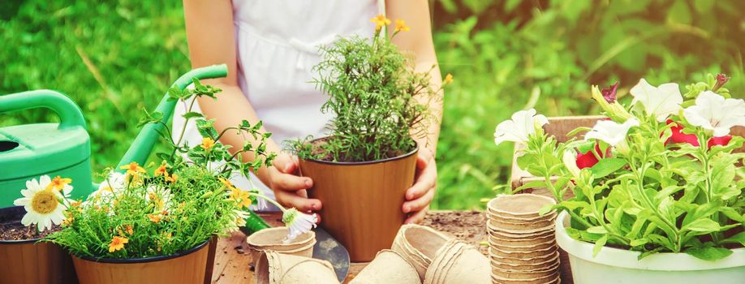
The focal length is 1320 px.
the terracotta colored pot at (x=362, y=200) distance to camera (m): 1.56
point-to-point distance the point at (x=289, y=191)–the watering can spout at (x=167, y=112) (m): 0.19
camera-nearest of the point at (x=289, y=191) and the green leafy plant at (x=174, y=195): green leafy plant at (x=174, y=195)
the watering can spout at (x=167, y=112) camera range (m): 1.53
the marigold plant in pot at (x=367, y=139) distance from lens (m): 1.58
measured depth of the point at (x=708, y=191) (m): 1.27
